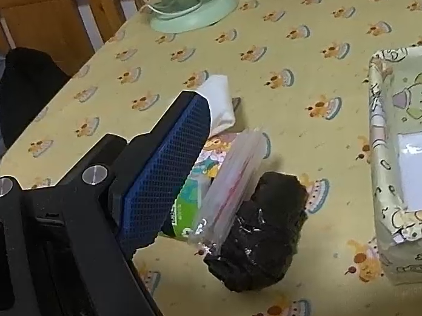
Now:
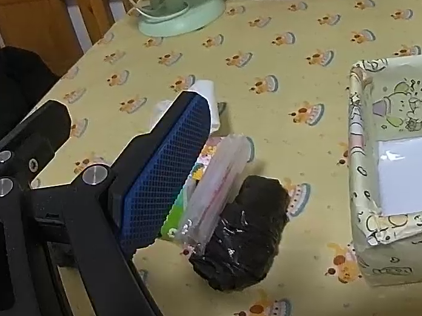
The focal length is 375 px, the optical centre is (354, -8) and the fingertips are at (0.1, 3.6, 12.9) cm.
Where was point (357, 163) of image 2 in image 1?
[380, 157]
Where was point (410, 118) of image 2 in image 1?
out of view
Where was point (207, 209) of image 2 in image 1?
[222, 207]
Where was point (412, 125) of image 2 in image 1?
out of view
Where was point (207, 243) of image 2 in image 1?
[222, 243]
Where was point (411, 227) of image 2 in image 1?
out of view
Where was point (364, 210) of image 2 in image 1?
[389, 206]
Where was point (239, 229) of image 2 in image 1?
[255, 227]
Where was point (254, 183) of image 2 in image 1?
[271, 180]
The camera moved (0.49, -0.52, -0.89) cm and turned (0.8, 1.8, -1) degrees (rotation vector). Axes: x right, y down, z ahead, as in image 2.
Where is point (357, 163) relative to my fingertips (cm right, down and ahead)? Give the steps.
In image 1: (380, 157)
Lens distortion: too large to triangulate
Estimated depth ~ 20.0 cm
Right of the camera ~ 0.2 cm
Down from the camera ~ 9.9 cm
Offset = (right, down, depth) - fingertips = (0.2, 9.9, 20.0) - (0.1, 3.6, 12.9) = (0.1, 6.3, 7.1) cm
Between the fingers? no
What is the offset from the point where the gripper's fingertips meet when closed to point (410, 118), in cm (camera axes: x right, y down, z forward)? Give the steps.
In image 1: out of view, so can't triangulate
Estimated depth ~ 31.3 cm
Right of the camera ~ 5.0 cm
Down from the camera ~ 11.1 cm
Offset = (right, down, depth) - fingertips = (5.0, 11.1, 31.3) - (0.1, 3.6, 12.9) = (4.9, 7.5, 18.4) cm
Between the fingers? no
